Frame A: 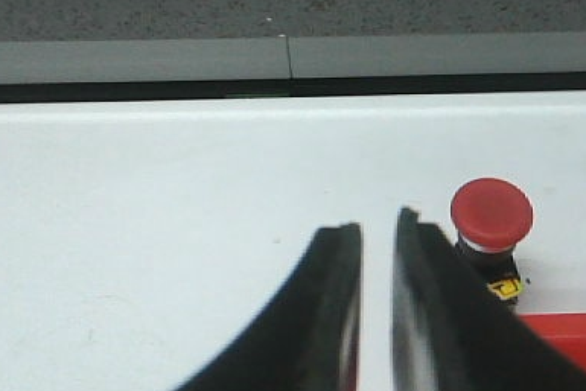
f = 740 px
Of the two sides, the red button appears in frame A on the right.
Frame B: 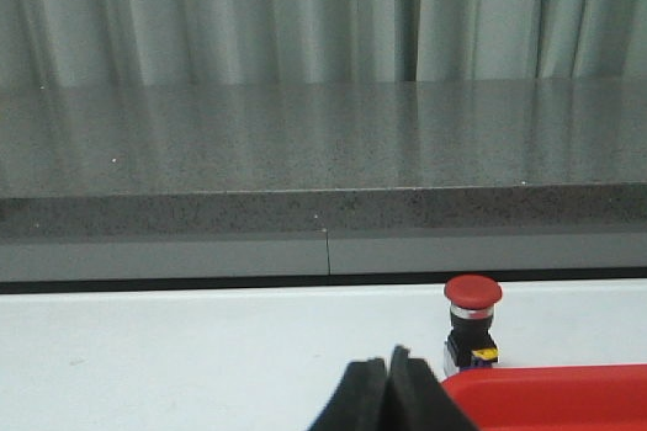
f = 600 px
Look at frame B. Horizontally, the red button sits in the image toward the right.
